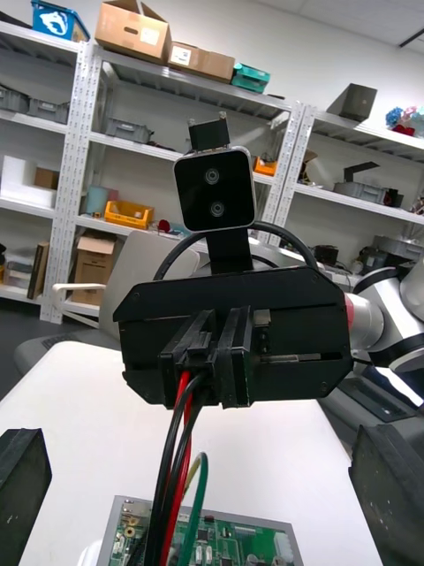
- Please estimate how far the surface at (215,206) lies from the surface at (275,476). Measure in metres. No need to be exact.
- Around 0.6 m, point to point.
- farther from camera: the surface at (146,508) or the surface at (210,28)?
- The surface at (210,28), I'd say.
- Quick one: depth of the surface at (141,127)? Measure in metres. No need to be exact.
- Around 2.2 m.
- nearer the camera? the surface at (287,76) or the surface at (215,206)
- The surface at (215,206).
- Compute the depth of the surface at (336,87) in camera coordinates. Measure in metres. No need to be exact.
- Approximately 2.5 m.
